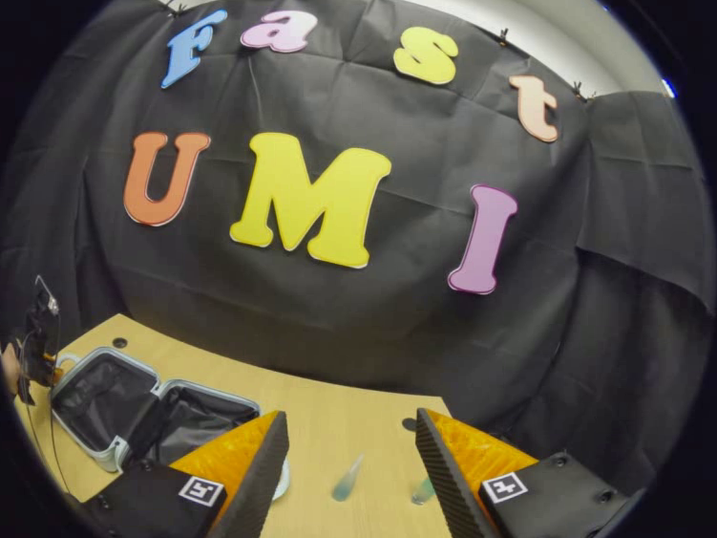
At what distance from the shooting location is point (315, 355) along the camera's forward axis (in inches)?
31.39

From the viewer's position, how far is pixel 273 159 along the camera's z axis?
709 millimetres

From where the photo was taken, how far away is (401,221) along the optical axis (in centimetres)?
73.0

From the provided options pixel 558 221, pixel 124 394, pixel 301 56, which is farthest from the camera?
pixel 558 221

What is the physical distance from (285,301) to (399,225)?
0.363 meters

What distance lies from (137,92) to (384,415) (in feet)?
4.883

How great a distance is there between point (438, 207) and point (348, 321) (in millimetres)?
403

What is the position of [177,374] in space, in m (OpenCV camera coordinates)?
(-0.474, 0.307, 0.636)

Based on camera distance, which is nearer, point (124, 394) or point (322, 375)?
point (124, 394)

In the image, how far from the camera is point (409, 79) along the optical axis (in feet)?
2.247

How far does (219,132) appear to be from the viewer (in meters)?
0.729

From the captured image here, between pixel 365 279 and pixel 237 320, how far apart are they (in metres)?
0.383

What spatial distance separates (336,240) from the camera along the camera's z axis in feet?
2.415

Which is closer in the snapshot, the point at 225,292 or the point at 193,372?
the point at 193,372

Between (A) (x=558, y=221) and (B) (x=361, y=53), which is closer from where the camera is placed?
(B) (x=361, y=53)

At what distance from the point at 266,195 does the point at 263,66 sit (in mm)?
480

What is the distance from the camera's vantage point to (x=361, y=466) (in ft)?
1.632

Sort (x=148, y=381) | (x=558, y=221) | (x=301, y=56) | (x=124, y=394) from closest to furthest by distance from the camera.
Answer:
(x=124, y=394), (x=148, y=381), (x=301, y=56), (x=558, y=221)

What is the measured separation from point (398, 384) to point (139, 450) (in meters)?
0.717

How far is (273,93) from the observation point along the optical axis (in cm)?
68.9

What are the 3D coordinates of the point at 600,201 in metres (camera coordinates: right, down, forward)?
(0.837, -0.276, 0.766)

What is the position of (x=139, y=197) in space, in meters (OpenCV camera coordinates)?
(-0.715, -0.276, 0.770)

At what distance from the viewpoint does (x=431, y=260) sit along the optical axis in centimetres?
73.4
